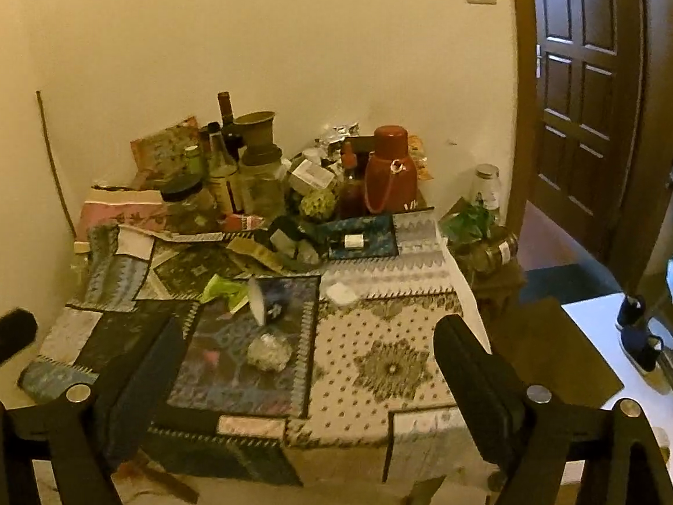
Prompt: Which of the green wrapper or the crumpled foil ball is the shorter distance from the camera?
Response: The crumpled foil ball.

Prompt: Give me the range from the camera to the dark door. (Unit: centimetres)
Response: 109.6 cm.

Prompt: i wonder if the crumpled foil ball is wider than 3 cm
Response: Yes.

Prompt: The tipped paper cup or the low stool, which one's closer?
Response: The tipped paper cup.

